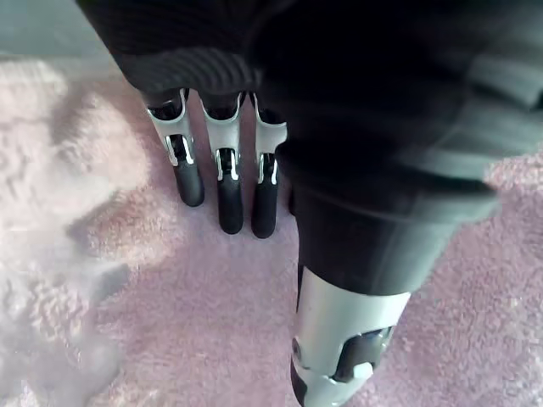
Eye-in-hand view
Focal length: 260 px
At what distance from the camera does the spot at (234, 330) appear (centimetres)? About 13.1 cm
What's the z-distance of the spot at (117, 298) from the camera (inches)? About 4.8 in
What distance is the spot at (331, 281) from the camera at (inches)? About 2.5 in
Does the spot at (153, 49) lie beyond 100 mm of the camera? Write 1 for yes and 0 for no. 0
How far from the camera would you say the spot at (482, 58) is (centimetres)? About 4.2 cm
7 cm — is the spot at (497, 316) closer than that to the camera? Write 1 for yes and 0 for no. 0
